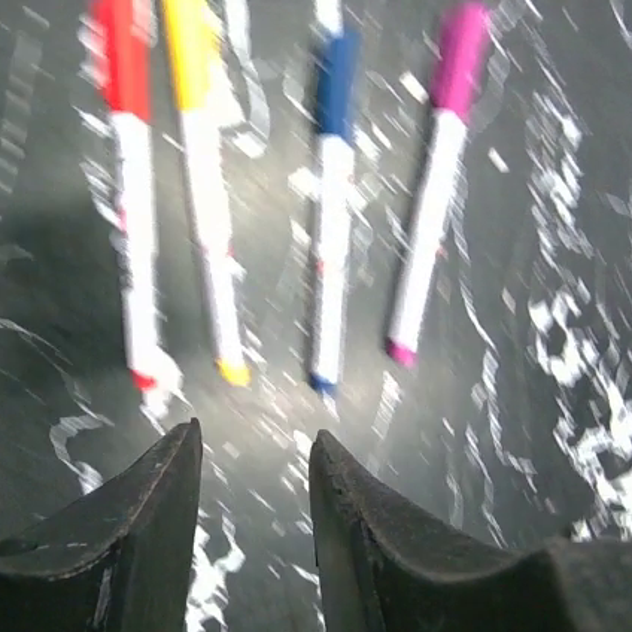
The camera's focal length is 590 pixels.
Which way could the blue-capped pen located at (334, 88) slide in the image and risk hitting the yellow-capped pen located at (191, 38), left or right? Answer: left
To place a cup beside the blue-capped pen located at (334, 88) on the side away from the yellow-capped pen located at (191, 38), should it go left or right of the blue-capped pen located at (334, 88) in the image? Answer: right
